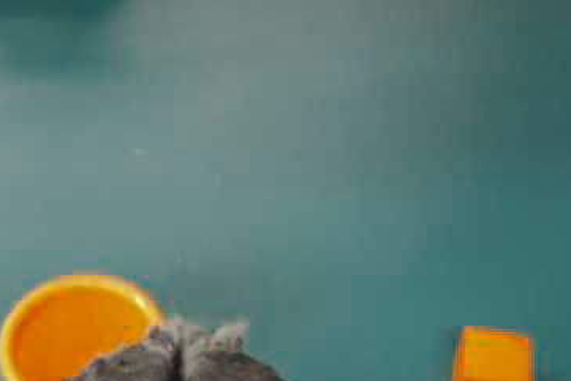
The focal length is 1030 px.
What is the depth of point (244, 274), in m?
0.462
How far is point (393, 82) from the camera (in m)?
0.538
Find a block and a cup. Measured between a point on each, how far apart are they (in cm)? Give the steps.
Block: pixel (492, 373), depth ≈ 40.5 cm
Cup: pixel (71, 334), depth ≈ 38.6 cm
Difference across the image ≈ 16.4 cm
Depth difference = 40.5 - 38.6 = 1.9 cm
Straight-line distance = √(difference across the image² + depth difference²) = √(16.4² + 1.9²) = 16.5 cm
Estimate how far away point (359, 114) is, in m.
0.524
